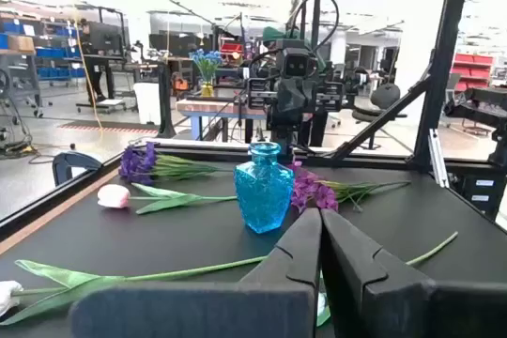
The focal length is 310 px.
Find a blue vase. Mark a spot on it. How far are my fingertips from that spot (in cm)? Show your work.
Where the fingertips would meet: at (323, 225), depth ≈ 11.0 cm
Blue vase: at (265, 179), depth ≈ 41.9 cm
Forward = object depth − fingertip depth = 41.9 − 11.0 = 30.9 cm
Right of the fingertips ≈ -5.1 cm
Down from the fingertips ≈ -0.8 cm
Total distance = √(forward² + right² + down²) = √(30.9² + (-5.1)² + (-0.8)²) = 31.3 cm
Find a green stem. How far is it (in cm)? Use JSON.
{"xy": [419, 259], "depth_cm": 40.8}
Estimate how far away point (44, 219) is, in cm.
45.7
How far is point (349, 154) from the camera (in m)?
0.82
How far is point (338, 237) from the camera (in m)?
0.08
